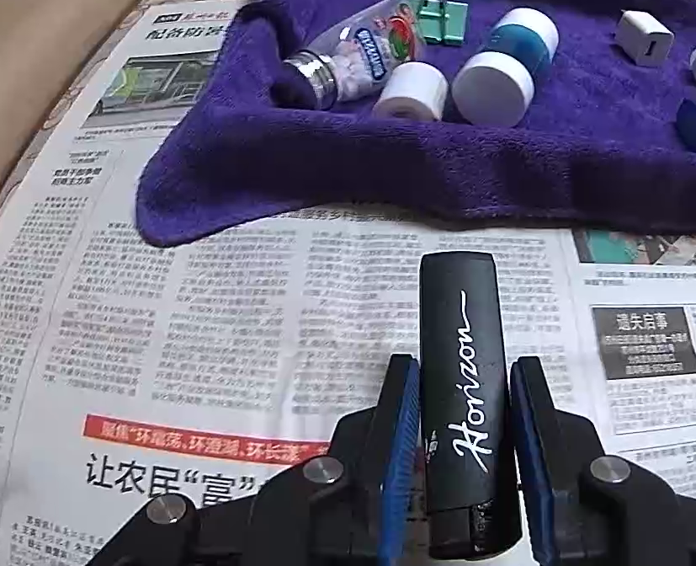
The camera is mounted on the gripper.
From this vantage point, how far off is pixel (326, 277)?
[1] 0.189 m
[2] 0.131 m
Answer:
1
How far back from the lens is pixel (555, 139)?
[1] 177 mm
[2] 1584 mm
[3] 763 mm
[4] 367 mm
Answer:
1
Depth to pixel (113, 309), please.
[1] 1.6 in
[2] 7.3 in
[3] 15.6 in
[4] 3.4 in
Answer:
2
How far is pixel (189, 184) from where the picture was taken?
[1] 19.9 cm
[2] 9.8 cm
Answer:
1
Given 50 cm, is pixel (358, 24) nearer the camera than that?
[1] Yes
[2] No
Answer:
1
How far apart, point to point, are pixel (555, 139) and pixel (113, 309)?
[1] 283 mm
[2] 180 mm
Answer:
2
